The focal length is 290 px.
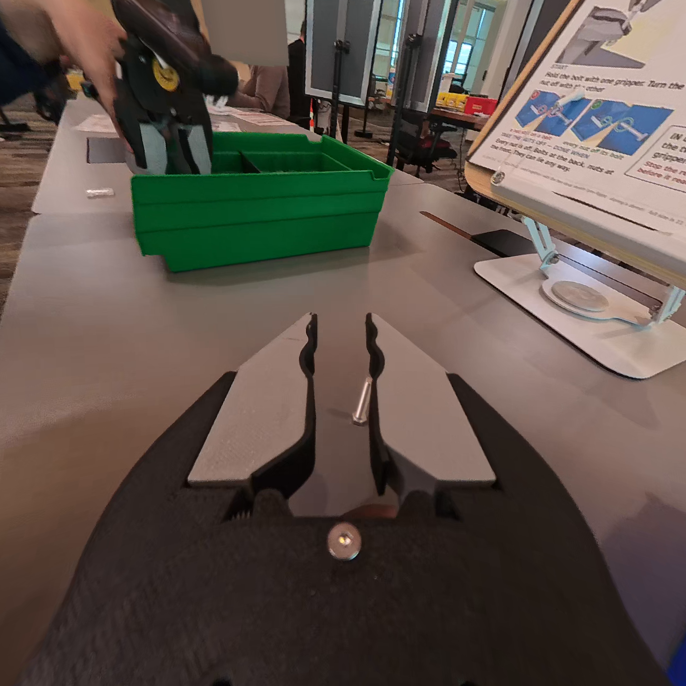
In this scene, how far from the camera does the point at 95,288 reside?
293mm

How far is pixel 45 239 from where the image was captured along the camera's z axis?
35.0 cm

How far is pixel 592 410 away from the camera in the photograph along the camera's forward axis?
24.1cm

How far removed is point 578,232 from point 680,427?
0.597ft

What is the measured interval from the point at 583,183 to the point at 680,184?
60 millimetres

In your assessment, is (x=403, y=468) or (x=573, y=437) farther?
(x=573, y=437)

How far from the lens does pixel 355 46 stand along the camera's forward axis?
100.6cm

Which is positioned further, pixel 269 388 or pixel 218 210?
pixel 218 210

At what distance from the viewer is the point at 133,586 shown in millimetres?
47

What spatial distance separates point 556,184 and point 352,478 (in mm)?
312

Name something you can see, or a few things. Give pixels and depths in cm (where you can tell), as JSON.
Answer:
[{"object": "small clear bag", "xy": [99, 192]}, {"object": "silver bolt", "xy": [362, 401], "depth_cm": 21.7}, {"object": "grey table", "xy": [111, 334], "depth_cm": 25.0}, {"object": "white stand", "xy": [579, 304], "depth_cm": 34.1}, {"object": "green bin", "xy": [259, 215], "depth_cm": 31.9}]

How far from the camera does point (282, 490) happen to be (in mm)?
70

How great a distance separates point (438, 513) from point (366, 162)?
435 millimetres

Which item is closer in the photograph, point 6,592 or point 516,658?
point 516,658

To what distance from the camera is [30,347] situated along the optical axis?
0.758ft

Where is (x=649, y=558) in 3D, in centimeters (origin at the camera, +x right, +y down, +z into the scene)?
(17.6, 12.4, 16.5)

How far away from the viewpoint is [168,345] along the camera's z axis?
0.812 ft

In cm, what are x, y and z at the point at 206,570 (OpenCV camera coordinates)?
(-2.2, 3.6, 4.6)
